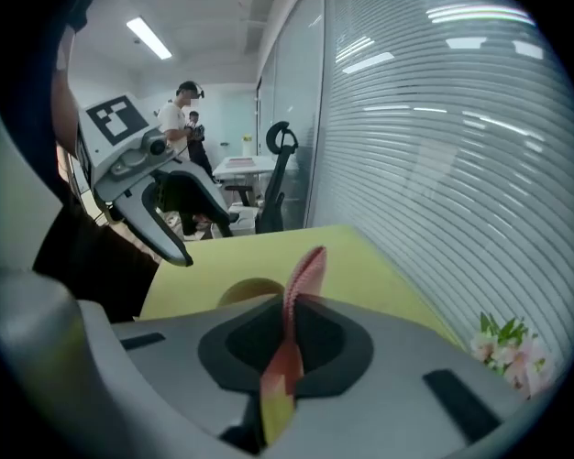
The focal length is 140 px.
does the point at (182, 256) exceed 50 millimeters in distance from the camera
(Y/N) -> Y
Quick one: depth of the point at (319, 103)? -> 504 millimeters
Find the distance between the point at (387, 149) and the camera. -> 297 millimeters
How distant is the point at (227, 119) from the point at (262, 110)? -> 1248 millimeters
